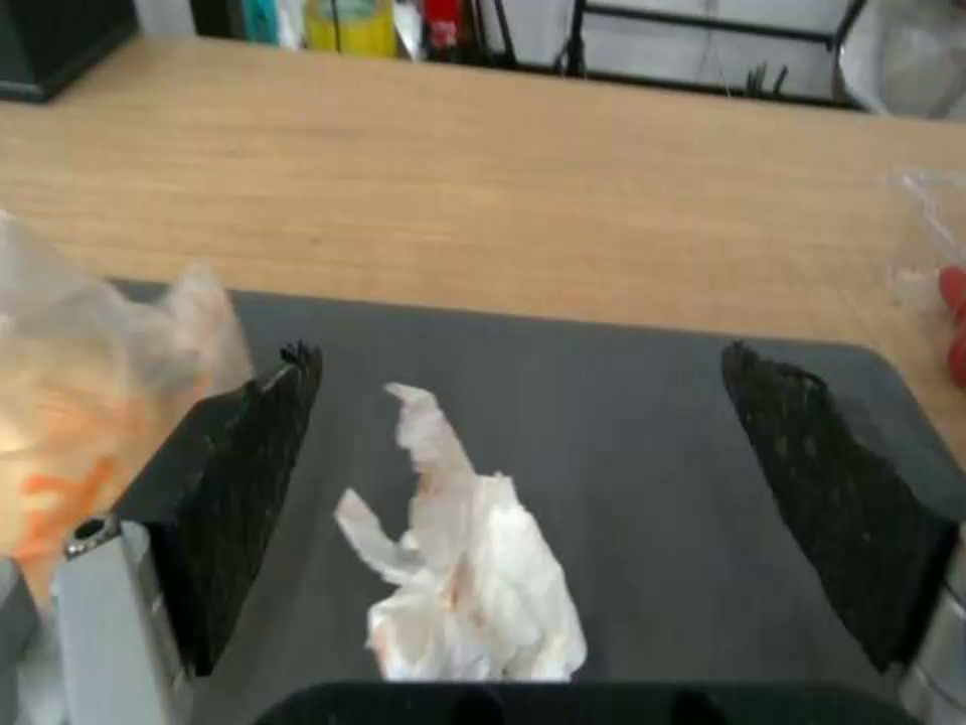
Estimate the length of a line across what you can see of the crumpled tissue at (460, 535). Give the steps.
Physical size ≈ 5.1 cm
Endpoints: (363, 561), (534, 517)
Apparent size = √((534 − 363)² + (561 − 517)²) = 177 px
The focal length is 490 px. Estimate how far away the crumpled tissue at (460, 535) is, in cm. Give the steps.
Distance = focal length × physical size ÷ apparent size = 490 × 5.1 ÷ 177 = 14.1 cm
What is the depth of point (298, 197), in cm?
27.9
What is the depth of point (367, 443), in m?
0.186
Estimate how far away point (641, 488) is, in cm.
18.8
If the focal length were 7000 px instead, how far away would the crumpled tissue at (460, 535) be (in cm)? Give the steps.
Distance = focal length × physical size ÷ apparent size = 7000 × 5.1 ÷ 177 = 201.7 cm
